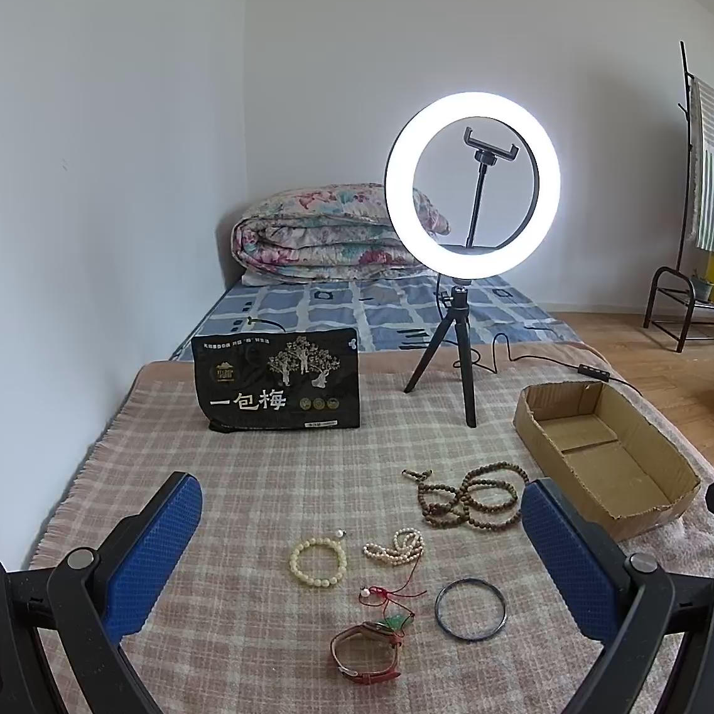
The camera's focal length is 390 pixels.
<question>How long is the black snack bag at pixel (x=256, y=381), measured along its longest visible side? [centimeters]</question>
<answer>It's 23.3 cm long.</answer>
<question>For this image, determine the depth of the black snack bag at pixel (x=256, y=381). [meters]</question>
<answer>0.532 m.</answer>
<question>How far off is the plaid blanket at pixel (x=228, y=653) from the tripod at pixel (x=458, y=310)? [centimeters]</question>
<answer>Best guess: 51.4 cm.</answer>
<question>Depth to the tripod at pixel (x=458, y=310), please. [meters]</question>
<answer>Around 0.547 m.</answer>
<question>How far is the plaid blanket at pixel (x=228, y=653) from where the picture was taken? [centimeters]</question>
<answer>It's roughly 26.0 cm from the lens.</answer>
